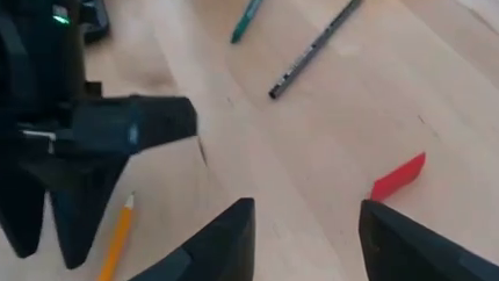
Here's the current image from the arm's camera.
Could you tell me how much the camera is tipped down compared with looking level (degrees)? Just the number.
54
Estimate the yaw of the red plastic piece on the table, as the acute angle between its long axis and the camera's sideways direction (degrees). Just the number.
31
